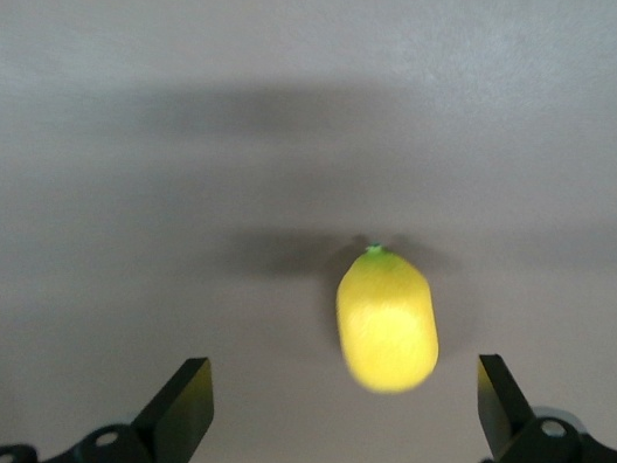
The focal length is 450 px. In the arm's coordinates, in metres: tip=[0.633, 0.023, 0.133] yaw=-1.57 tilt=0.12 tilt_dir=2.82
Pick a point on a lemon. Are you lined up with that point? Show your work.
Lemon: at (387, 324)
Spot straight below the gripper: (362, 255)
Error right in the picture: about 0.014 m
Error up in the picture: about -0.028 m
Picture right, in the arm's axes = (cos(yaw), sin(yaw)) = (cos(-1.57), sin(-1.57)) = (0.001, -1.000)
Picture up, in the arm's axes = (-sin(yaw), cos(yaw)) = (1.000, 0.001)
Move = error right * picture right + error up * picture up = 0.014 * (0.001, -1.000) + (-0.028) * (1.000, 0.001) = (-0.028, -0.014) m
Goal = tip + move = (0.633, 0.023) + (-0.028, -0.014) = (0.605, 0.009) m
Length of the move = sqrt((-0.028)^2 + (-0.014)^2) = 0.031 m
Lined up (within 0.02 m)? 0.031 >= 0.02, so no
